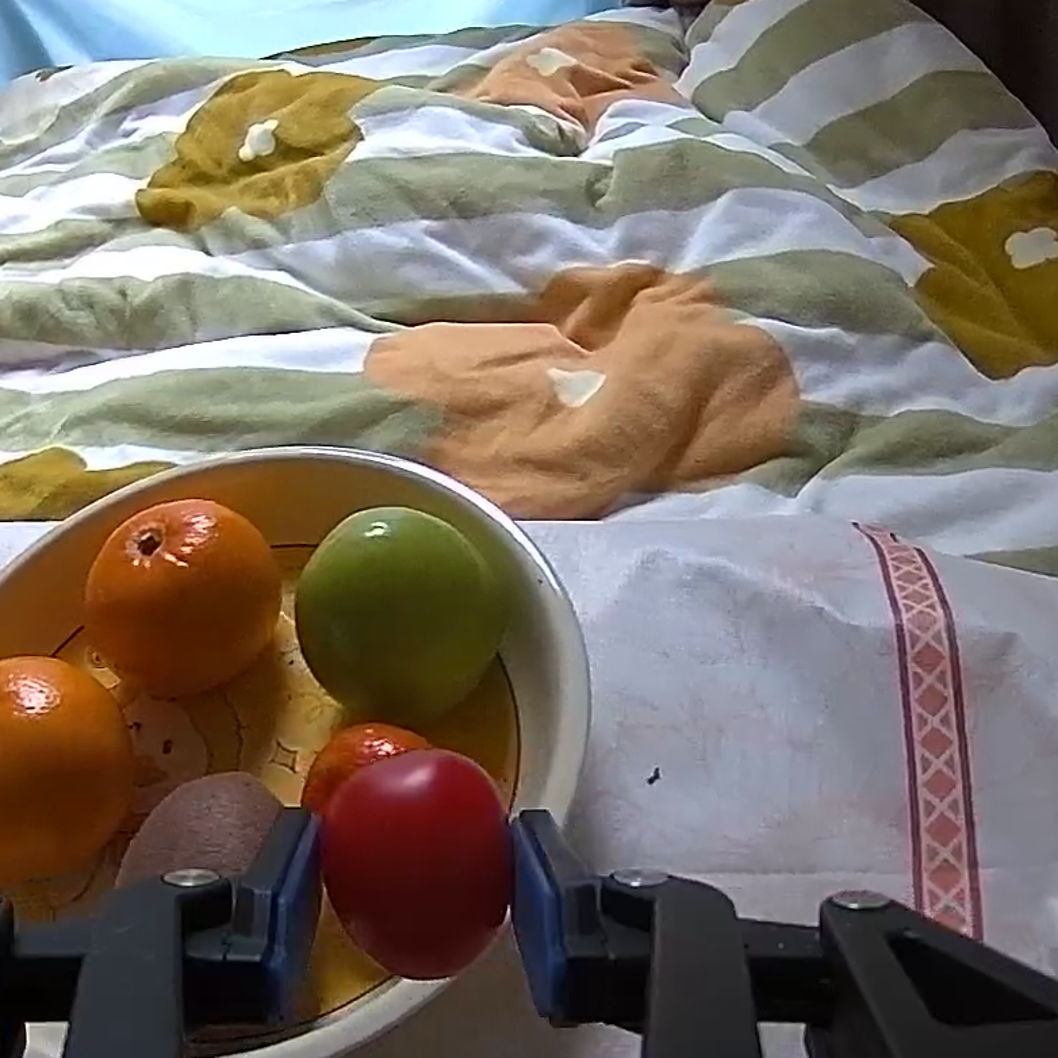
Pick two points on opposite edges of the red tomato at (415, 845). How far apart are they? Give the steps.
True size ~ 3.2 cm
Edge pixels: (405, 753), (431, 979)
Size in the image = sqrt((431 - 405)**2 + (979 - 753)**2) = 227 px
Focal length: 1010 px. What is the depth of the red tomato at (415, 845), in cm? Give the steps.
Depth = focal length * true size / size in the image = 1010 * 3.2 / 227 = 14.2 cm
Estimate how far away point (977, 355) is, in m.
0.581
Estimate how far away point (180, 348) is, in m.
0.746
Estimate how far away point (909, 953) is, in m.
0.082
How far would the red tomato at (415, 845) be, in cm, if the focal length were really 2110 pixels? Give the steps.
Depth = focal length * true size / size in the image = 2110 * 3.2 / 227 = 29.7 cm
